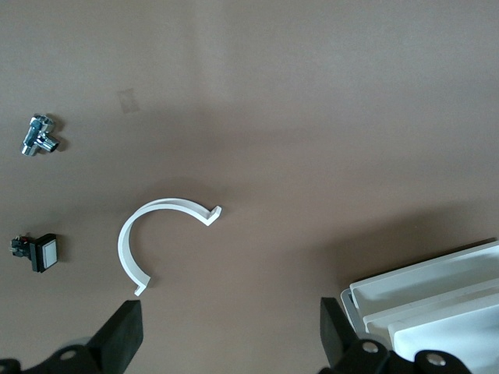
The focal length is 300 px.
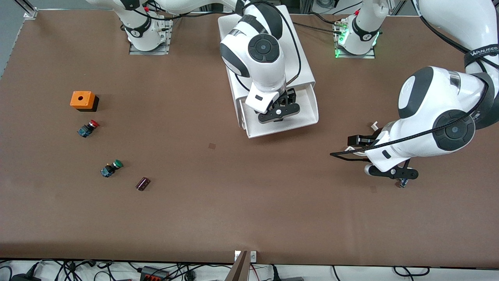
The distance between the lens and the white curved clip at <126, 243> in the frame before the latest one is 46 cm.
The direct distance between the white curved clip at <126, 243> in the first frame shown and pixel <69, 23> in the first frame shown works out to 30 cm.
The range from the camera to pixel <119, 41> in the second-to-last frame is 37 cm.
